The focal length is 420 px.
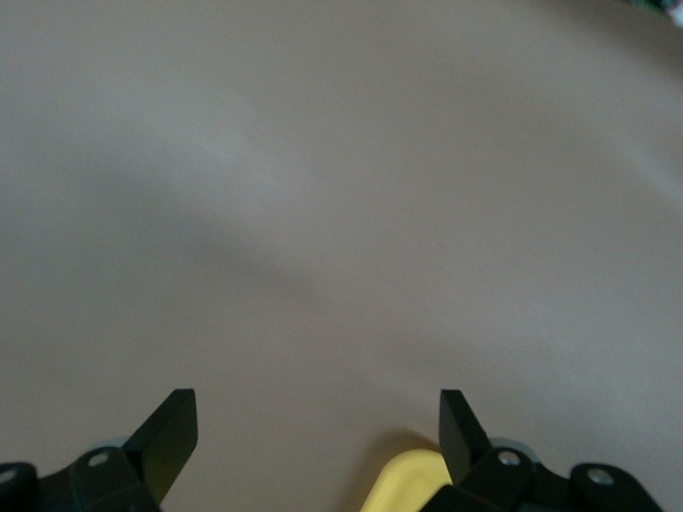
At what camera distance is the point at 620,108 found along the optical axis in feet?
1.121

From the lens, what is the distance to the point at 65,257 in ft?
1.284

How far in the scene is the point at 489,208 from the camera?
0.351 metres

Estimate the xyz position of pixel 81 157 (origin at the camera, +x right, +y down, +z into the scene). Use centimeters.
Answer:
(-25.1, -9.8, 39.1)

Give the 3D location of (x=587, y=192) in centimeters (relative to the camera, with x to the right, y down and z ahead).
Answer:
(20.3, -5.7, 34.3)

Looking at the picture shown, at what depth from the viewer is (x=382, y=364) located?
35.8 centimetres

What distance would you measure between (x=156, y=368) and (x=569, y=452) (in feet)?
1.209

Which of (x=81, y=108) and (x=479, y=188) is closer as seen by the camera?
(x=479, y=188)

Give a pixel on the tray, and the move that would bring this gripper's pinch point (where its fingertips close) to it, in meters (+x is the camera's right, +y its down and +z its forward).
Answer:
(411, 482), offset (0.068, 0.130, 0.192)

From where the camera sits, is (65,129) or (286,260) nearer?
(286,260)

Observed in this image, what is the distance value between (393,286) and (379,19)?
0.237 m

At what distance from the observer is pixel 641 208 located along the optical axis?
339 millimetres

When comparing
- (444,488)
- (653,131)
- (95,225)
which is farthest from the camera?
(95,225)

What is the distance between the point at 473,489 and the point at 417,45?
0.363 meters

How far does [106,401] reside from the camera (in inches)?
15.18

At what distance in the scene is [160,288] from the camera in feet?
1.251

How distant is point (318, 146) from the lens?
36.7 cm

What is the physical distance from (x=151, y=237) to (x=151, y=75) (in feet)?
0.499
